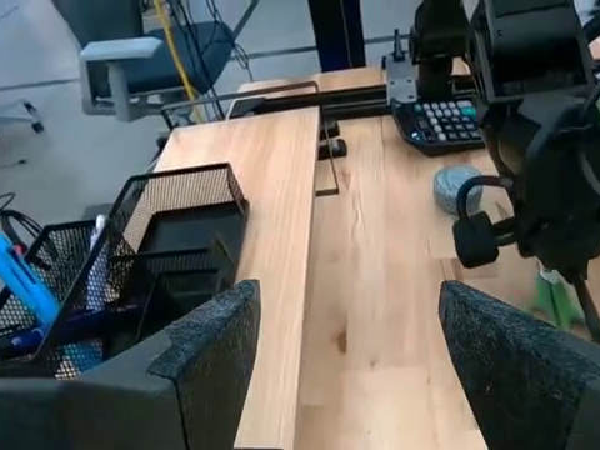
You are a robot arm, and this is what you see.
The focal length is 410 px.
sensor-to-point at (513, 96) distance (cm) ... 29.9
direct distance the point at (188, 321)–the point at (13, 131) (cm) ... 328.3
the point at (535, 264) depth estimate (cm) ... 45.4
